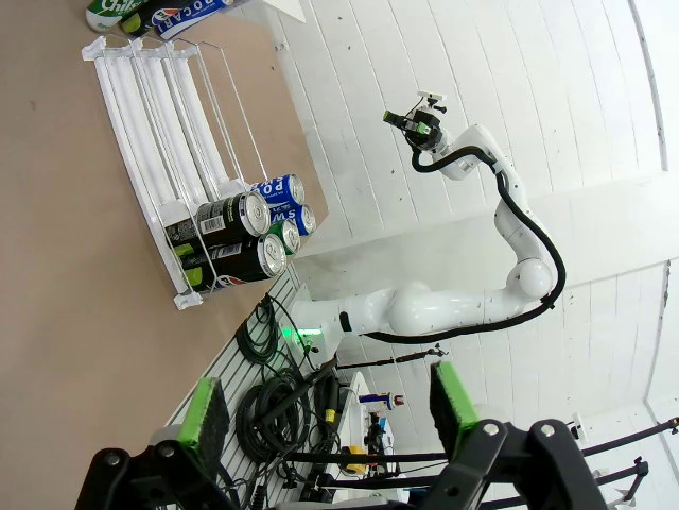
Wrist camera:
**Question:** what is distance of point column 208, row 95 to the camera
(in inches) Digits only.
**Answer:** 25.0

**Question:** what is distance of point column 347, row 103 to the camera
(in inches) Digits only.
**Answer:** 74.5

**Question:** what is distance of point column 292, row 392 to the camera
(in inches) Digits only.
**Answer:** 37.5

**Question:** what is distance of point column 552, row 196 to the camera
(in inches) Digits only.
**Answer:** 72.1

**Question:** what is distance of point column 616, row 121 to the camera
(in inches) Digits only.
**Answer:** 62.2

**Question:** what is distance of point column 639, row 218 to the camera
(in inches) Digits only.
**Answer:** 67.7

